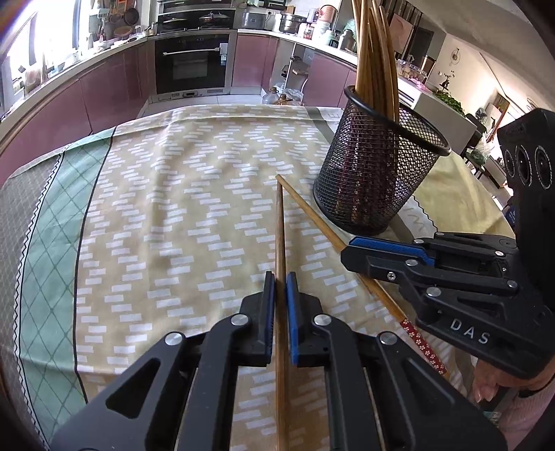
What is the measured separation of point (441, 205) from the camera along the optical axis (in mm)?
228

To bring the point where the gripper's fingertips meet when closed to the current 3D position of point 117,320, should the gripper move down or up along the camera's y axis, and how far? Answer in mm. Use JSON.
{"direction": "down", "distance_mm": 24}

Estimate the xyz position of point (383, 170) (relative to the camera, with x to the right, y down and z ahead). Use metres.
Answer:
(0.067, -0.035, 0.123)

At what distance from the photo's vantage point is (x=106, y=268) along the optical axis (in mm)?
111

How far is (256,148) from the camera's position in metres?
0.215

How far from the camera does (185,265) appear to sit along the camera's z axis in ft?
0.419

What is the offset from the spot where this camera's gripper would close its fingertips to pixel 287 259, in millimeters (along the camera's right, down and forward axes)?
(6, -11, 15)

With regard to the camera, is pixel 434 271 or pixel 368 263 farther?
pixel 368 263

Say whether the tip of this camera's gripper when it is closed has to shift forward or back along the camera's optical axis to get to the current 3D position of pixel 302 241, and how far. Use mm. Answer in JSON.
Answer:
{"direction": "forward", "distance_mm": 26}

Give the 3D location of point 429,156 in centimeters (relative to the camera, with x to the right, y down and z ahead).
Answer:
(9.4, -4.3, 10.4)

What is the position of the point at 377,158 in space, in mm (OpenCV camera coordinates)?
(61, -42, 119)

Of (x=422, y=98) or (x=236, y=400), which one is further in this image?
(x=422, y=98)

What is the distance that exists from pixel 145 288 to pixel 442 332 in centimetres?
16.1

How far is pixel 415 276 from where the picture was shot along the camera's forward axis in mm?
89

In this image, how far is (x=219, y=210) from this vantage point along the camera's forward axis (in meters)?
0.159

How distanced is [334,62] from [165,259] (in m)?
1.191

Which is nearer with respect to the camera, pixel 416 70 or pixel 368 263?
pixel 368 263

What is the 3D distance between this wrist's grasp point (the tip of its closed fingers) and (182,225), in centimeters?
7.9

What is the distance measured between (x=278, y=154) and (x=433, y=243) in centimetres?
16.6

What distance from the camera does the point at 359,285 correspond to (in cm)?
14.2

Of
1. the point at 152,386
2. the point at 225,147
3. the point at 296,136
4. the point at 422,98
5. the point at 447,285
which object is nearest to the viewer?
the point at 152,386

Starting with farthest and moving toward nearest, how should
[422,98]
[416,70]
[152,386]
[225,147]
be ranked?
[416,70], [422,98], [225,147], [152,386]

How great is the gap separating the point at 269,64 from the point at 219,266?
7.565 ft

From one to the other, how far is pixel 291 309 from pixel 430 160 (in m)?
0.123

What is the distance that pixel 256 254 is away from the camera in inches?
5.64

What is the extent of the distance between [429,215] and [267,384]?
23.8cm

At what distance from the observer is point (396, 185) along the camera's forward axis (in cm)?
12.8
